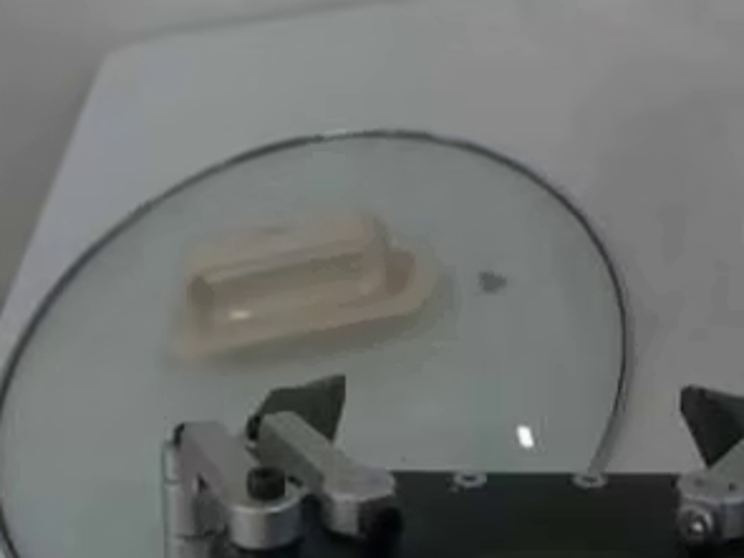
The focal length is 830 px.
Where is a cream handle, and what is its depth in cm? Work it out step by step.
Pixel: (286, 286)
Edge pixels: (177, 308), (418, 251)
Size in pixels = √((418 − 177)² + (308 − 251)²) = 248 px
Actual size ≈ 10.1 cm
Depth = focal length × actual size ÷ size in pixels = 830 × 10.1 ÷ 248 = 33.8 cm
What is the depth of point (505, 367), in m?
0.348
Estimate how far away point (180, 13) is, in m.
0.572
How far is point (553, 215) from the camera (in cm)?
40.8
